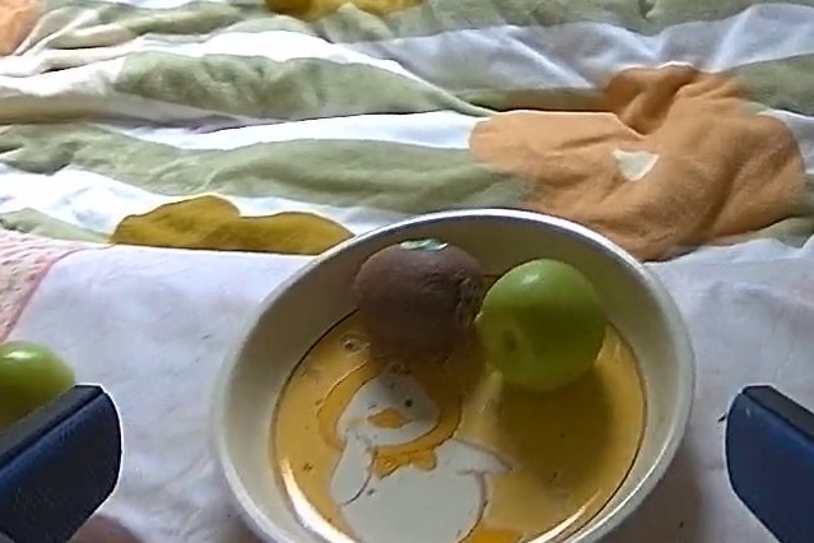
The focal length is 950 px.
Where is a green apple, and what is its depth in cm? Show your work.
Location: (539, 321)
Edge pixels: (485, 353), (598, 297)
Size in pixels = √((598 - 485)² + (353 - 297)²) = 126 px
True size ≈ 5.1 cm
Depth = focal length · true size / size in pixels = 950 · 5.1 / 126 = 38.5 cm
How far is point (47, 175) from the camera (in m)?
0.97
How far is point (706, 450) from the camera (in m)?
0.36
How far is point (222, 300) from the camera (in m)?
0.49
